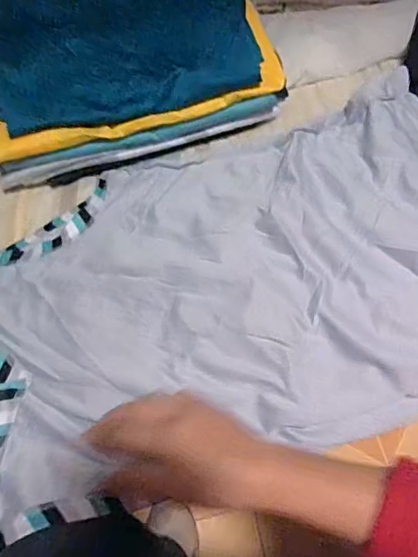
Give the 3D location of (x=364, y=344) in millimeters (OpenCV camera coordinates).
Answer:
(159, 67, 457)

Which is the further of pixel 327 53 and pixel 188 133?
pixel 327 53

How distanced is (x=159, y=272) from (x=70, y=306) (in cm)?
10.0

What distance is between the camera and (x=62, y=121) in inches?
22.54

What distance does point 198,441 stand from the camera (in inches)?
12.90

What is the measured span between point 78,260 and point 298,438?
1.010 feet

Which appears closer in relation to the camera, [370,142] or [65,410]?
[65,410]

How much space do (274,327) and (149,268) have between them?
153 mm

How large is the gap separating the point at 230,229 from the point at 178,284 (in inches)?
3.48

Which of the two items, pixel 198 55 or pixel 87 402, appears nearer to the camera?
pixel 87 402

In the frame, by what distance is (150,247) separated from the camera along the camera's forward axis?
53.6cm

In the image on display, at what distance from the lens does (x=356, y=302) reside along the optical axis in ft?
1.550

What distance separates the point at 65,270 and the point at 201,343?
0.176 metres

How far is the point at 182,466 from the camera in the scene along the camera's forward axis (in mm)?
321

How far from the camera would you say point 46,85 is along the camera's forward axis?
22.19 inches

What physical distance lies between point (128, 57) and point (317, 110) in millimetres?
247

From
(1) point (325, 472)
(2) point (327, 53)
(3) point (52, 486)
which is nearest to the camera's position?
(1) point (325, 472)

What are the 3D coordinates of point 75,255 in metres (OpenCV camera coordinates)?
(-0.145, -0.024, 0.546)

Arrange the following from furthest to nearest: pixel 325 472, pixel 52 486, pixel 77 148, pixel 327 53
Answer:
pixel 327 53 → pixel 77 148 → pixel 52 486 → pixel 325 472

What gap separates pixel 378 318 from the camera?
1.515ft

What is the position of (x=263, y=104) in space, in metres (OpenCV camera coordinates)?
(0.070, -0.218, 0.598)

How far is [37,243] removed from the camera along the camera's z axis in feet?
1.866

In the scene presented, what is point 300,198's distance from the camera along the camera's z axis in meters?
0.528
